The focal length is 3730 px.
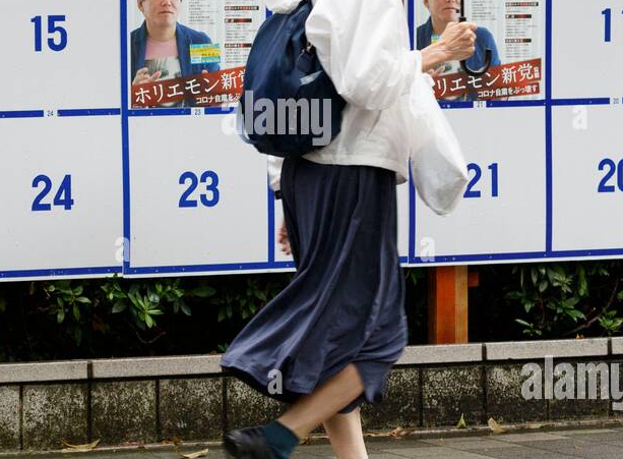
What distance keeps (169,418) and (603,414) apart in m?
2.15

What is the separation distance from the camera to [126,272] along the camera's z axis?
15757 mm

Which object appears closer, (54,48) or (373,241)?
(373,241)

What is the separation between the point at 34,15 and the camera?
15.5m

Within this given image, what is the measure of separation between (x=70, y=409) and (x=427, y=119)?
3.63 metres

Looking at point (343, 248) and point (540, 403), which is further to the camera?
point (540, 403)

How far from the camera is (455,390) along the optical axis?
16287 millimetres

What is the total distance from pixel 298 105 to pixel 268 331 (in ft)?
2.62

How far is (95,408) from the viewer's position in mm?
15531

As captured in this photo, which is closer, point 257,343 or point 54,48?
point 257,343

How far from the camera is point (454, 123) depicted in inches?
643

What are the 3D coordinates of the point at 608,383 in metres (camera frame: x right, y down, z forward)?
(1.32, 0.68, 16.64)

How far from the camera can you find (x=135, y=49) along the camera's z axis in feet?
51.5

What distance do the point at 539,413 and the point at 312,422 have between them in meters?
4.54

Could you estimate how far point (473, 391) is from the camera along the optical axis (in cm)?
1633

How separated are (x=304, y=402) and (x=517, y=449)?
12.0ft

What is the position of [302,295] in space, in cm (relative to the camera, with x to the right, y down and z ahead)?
(-3, 22, 1224)

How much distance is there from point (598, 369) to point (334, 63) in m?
5.02

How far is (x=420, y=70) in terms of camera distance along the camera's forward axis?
12.2 meters

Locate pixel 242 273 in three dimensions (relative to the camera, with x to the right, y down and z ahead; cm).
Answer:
(-30, 19, 1602)

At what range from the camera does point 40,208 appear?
1555cm
